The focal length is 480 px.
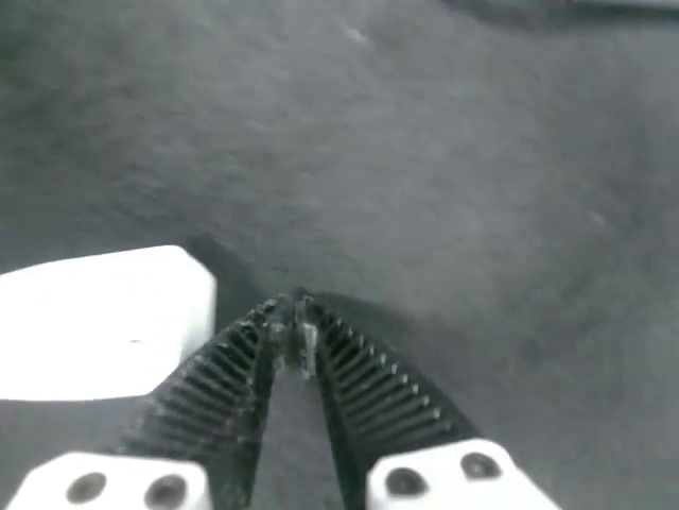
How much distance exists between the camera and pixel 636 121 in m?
0.133

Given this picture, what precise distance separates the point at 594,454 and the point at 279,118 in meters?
0.155

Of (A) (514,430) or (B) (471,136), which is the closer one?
(B) (471,136)

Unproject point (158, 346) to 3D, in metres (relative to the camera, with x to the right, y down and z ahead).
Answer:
(-0.049, 0.028, 0.136)

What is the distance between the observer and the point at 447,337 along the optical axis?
0.150 meters

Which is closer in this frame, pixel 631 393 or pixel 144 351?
pixel 144 351

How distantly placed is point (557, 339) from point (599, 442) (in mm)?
46

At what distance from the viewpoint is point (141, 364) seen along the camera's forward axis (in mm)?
136

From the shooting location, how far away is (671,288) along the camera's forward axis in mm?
150

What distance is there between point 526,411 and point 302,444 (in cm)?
7.5

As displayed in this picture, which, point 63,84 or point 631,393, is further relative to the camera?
point 631,393

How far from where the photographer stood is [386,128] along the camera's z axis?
0.424ft

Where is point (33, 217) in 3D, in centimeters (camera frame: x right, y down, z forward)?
(-8.1, -0.8, 13.1)

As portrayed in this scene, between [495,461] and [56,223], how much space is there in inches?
4.81

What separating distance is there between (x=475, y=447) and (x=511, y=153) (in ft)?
0.275

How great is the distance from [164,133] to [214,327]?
0.186ft

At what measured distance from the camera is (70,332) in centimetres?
13.4

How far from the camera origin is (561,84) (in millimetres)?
128

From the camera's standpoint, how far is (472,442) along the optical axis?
0.265 feet

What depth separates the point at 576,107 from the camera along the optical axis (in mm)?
130

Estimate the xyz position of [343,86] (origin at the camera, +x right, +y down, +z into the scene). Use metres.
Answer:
(0.003, -0.042, 0.126)
